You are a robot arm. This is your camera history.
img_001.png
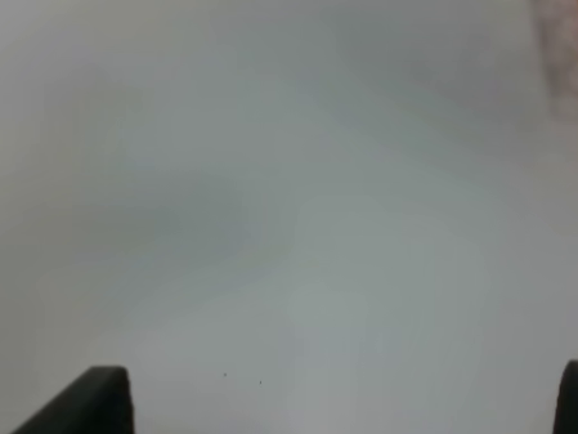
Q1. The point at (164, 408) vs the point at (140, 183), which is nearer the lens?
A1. The point at (164, 408).

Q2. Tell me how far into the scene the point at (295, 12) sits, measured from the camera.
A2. 394 mm.

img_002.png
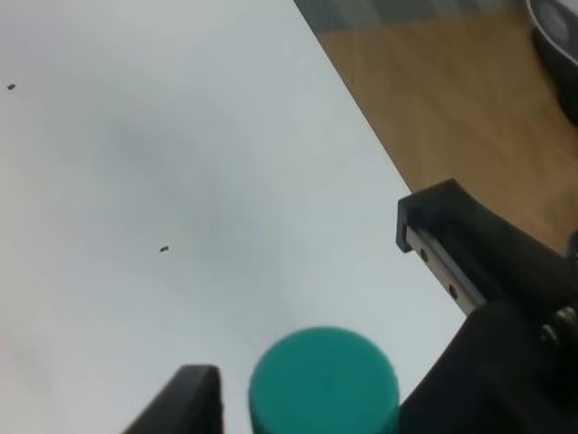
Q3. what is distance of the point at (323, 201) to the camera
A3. 597 mm.

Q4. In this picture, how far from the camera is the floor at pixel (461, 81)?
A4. 2650 mm.

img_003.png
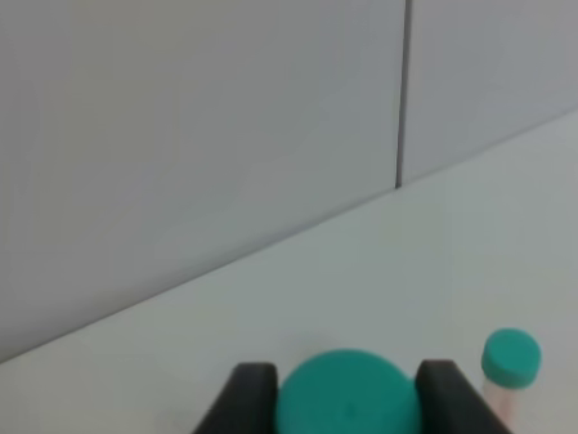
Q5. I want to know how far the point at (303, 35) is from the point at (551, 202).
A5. 206 mm.

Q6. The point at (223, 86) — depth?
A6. 410 mm.

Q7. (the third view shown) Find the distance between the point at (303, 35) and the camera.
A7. 416 mm.

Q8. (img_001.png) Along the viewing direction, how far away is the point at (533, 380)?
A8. 293 mm.

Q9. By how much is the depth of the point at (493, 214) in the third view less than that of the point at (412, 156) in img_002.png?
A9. 1655 mm.

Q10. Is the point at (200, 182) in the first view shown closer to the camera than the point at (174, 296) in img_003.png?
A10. Yes.

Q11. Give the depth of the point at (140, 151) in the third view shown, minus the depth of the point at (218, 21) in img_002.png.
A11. -190 mm.

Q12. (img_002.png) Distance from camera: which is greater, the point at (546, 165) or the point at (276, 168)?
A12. The point at (546, 165).

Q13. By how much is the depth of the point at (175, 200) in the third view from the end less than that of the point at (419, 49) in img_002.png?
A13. 2197 mm.

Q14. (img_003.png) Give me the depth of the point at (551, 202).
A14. 507 mm.

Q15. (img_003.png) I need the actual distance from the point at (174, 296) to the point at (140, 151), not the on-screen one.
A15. 103 mm.

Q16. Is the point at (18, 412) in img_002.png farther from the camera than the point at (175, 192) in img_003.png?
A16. No.

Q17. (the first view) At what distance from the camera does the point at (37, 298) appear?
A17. 310 mm.

